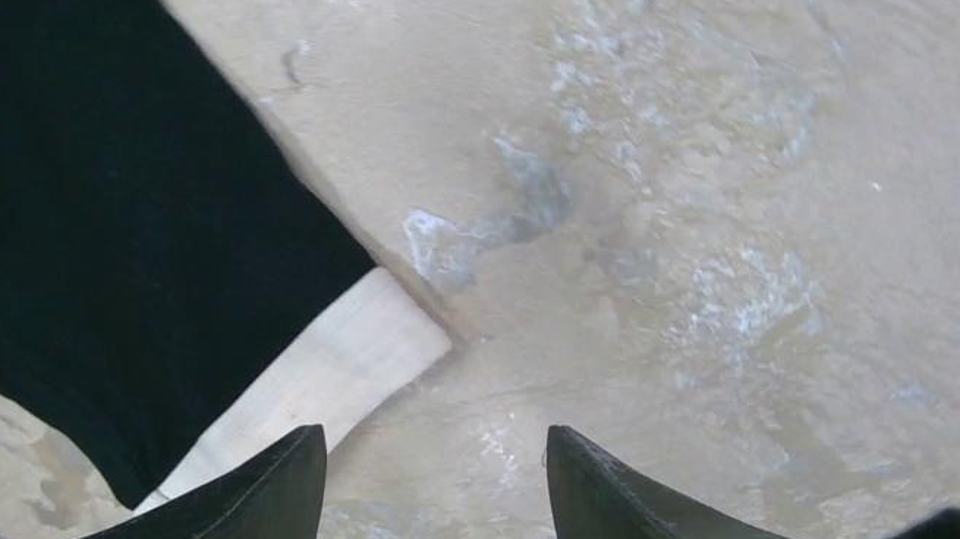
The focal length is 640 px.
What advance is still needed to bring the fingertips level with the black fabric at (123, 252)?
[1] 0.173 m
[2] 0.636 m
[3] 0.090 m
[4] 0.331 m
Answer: 3
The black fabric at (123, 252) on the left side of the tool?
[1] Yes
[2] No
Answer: 1
